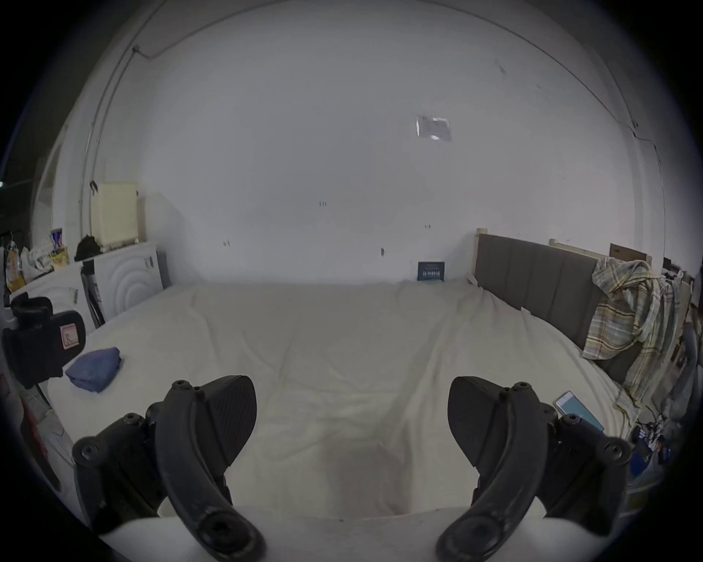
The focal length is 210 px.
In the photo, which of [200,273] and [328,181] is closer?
[328,181]

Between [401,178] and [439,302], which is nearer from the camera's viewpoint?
[439,302]

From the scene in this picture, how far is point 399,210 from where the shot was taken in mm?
1138

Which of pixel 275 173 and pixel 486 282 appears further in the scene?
pixel 275 173

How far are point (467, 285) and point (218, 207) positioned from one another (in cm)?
160.8

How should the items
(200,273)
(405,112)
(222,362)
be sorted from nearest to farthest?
1. (222,362)
2. (405,112)
3. (200,273)

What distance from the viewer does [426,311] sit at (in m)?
0.780

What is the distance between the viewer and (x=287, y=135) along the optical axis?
3.317ft

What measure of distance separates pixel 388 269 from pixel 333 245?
1.159 ft

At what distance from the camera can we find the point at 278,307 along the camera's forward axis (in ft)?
2.733

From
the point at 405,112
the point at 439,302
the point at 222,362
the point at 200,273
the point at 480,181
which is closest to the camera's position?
the point at 222,362

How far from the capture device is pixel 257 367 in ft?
1.546

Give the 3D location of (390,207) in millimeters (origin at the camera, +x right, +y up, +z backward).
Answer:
(224, 422, -1135)

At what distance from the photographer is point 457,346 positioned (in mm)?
538

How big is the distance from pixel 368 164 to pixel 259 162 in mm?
658

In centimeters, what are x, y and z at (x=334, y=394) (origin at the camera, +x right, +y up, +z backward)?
(-3.5, -24.4, -40.4)

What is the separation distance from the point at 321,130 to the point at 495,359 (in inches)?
53.25

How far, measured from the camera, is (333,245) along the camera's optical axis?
119.2cm

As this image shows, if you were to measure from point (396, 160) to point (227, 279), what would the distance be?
4.291 ft

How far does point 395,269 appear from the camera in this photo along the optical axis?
122.9 cm

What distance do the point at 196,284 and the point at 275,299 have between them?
70.4 centimetres

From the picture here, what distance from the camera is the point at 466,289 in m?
0.990

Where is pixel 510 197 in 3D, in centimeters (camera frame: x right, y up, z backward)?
(109.3, 57.3, -108.2)
